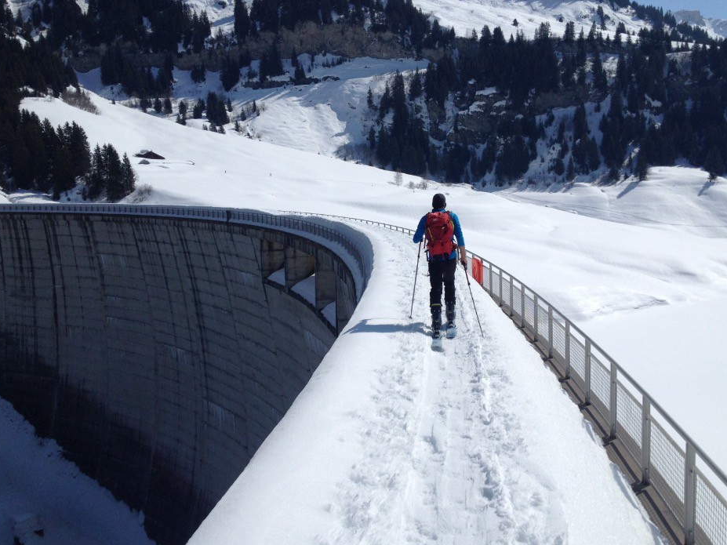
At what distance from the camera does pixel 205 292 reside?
26544 mm

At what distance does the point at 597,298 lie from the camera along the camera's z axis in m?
24.0

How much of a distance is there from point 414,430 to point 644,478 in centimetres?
212

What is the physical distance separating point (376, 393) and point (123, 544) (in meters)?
24.2

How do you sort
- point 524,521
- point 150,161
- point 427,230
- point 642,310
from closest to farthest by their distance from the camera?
point 524,521 < point 427,230 < point 642,310 < point 150,161

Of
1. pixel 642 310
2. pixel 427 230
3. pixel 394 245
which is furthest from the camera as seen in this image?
pixel 642 310

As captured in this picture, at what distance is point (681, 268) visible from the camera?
30149 mm

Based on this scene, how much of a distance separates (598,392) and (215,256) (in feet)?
71.4

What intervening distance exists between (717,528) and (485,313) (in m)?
6.71

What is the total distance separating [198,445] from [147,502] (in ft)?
13.4

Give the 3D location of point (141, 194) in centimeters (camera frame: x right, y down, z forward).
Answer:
(-2270, -804, 6171)

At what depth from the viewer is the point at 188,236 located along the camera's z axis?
2775 cm

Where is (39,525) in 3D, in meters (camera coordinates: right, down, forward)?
(-13.63, 10.66, 25.69)

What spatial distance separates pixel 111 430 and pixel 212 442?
8.32 meters

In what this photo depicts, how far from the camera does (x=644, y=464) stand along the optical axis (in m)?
5.38

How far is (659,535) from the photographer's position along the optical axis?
4.61 m

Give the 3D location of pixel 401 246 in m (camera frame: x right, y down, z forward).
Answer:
(1.21, -0.82, 18.83)

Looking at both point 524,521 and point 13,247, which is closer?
point 524,521

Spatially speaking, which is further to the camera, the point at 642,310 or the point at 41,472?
the point at 41,472

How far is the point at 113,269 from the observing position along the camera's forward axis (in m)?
30.9

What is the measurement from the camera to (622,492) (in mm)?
5151

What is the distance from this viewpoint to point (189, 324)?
27.2m
